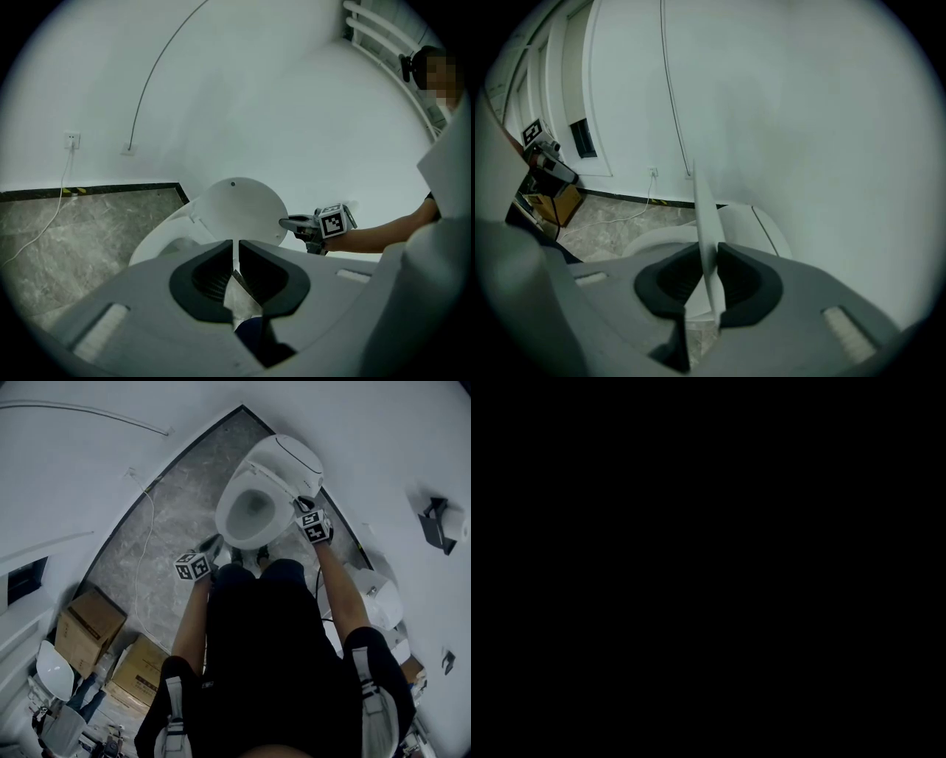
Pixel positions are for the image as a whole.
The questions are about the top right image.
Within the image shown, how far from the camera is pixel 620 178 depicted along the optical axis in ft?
3.316

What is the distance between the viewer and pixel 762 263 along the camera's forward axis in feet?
0.206

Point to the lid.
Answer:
[698, 206]

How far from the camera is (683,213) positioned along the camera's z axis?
1.146 m

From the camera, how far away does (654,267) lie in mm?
56

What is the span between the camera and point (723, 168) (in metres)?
0.935

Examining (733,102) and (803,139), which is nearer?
(803,139)

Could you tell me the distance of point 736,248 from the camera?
91 mm

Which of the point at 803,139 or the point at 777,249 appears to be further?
the point at 803,139

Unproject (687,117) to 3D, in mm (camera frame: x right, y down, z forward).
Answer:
(-163, -484, 695)

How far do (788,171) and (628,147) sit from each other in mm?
1235

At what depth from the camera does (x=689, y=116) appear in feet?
2.271

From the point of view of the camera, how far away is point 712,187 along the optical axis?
3.460 ft

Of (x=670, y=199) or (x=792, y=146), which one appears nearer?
(x=792, y=146)

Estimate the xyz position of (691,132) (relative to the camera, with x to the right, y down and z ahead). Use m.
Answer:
(-0.138, -0.399, 0.759)

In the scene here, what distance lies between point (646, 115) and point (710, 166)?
0.642m

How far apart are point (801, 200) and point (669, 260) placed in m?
0.619

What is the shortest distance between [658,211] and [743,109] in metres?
1.207
